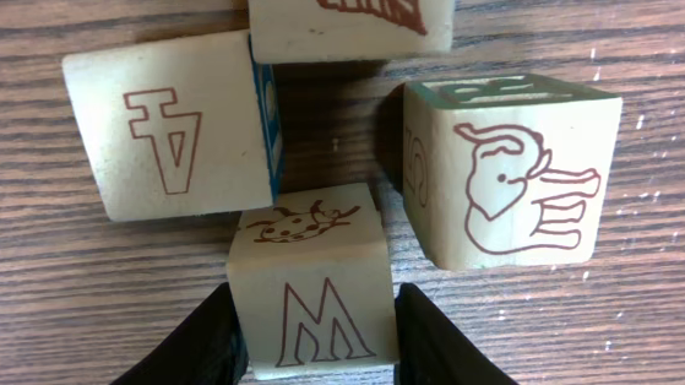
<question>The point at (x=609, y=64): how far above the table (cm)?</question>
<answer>Its height is 0.0 cm.</answer>
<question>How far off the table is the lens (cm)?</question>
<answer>It's 9.2 cm up.</answer>
